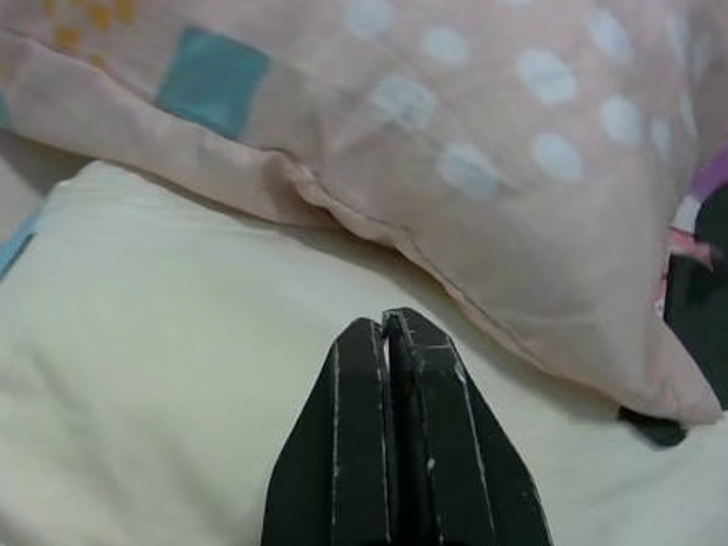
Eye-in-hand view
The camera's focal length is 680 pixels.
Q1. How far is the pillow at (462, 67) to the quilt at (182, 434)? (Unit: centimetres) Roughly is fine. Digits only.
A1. 11

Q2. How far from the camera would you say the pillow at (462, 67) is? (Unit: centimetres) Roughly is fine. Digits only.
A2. 17

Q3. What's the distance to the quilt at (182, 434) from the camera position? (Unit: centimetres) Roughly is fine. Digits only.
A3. 16

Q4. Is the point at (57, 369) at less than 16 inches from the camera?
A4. yes

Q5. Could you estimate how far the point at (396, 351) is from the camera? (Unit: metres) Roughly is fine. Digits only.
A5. 0.10

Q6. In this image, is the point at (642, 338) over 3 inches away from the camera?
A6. yes

